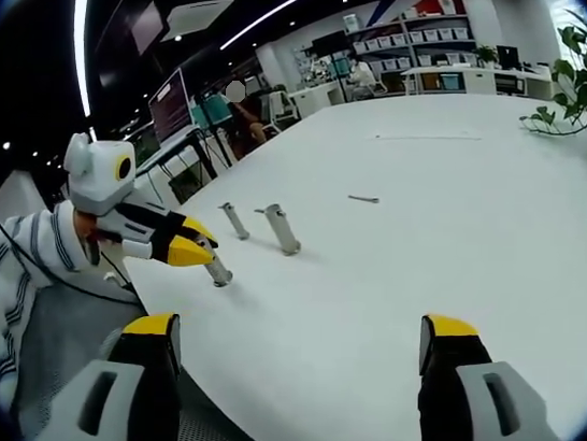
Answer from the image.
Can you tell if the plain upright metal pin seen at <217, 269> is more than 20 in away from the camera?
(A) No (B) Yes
(A)
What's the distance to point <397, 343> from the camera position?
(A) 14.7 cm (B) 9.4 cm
(A)
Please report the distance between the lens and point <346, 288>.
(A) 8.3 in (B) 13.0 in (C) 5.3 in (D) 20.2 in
(A)
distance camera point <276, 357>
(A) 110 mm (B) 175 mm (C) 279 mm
(B)
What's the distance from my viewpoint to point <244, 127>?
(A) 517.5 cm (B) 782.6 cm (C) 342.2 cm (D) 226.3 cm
(D)
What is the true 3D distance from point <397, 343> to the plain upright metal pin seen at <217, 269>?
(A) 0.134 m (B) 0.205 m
(B)
